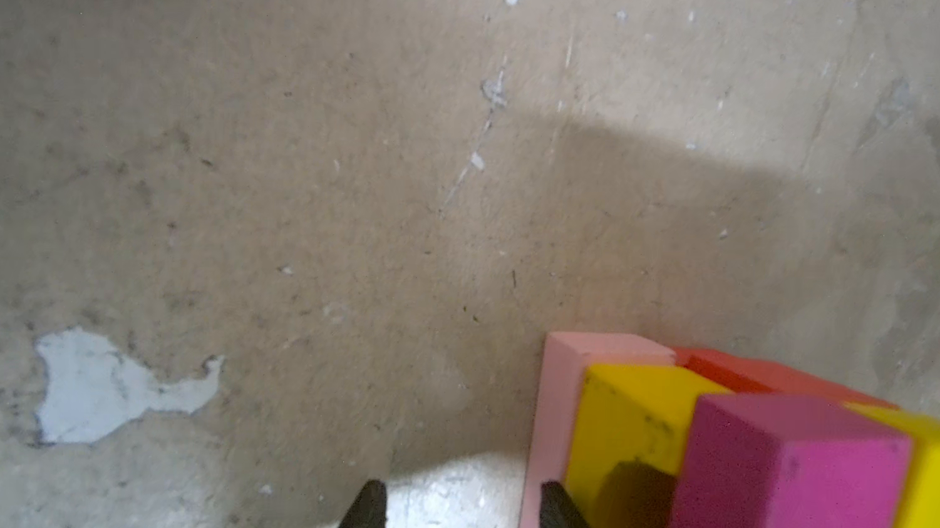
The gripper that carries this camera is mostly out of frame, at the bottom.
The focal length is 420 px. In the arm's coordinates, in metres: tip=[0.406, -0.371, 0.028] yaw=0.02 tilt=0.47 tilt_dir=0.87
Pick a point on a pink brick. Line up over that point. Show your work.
Pink brick: pixel (553, 419)
Where the gripper would land: (442, 478)
Offset right in the image ~ 0.025 m
Offset up in the image ~ 0.014 m
Image right, in the arm's axes = (cos(yaw), sin(yaw)) = (cos(0.02), sin(0.02)) = (1.000, 0.020)
Image up, in the arm's axes = (-sin(yaw), cos(yaw)) = (-0.020, 1.000)
Move = offset right * image right + offset up * image up = 0.025 * (1.000, 0.020) + 0.014 * (-0.020, 1.000) = (0.025, 0.015) m
Goal = tip + move = (0.406, -0.371) + (0.025, 0.015) = (0.431, -0.356) m
Distance to move = sqrt(0.025**2 + 0.015**2) = 0.029 m
Lined up before moving (within 0.02 m)? 0.029 >= 0.02, so no
